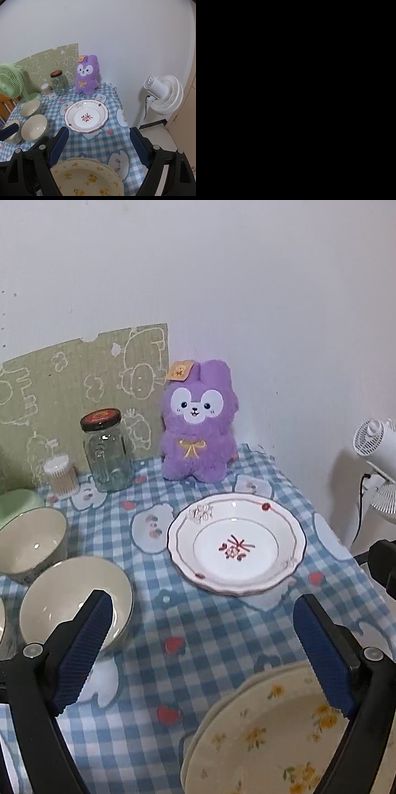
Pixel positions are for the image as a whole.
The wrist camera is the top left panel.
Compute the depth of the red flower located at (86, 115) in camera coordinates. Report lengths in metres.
0.388
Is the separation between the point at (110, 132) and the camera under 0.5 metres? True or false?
true
